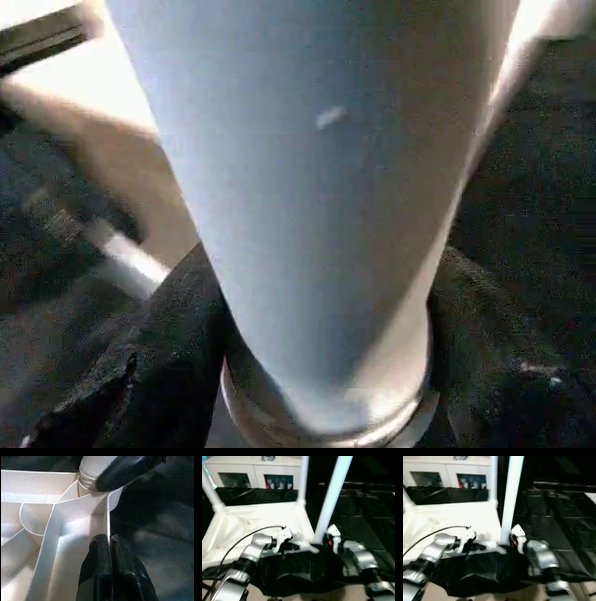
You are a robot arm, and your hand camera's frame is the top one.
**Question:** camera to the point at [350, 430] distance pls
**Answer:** 0.082 m.

